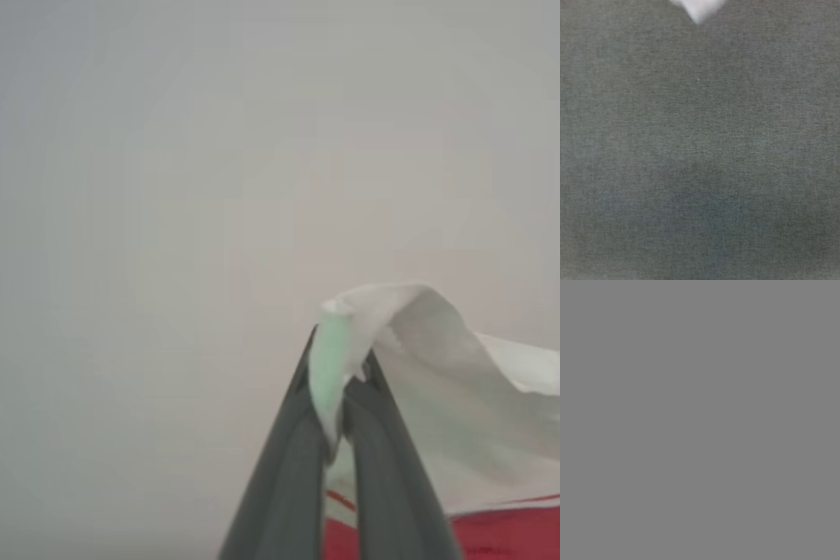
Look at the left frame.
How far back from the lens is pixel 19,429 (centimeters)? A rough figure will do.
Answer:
approximately 29 centimeters
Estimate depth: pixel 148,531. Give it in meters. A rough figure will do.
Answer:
approximately 0.31 meters
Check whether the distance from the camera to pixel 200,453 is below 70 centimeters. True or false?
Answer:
true
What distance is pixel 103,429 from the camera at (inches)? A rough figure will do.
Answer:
approximately 11 inches
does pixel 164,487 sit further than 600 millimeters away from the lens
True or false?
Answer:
false
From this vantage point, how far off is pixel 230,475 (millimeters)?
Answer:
approximately 313 millimeters
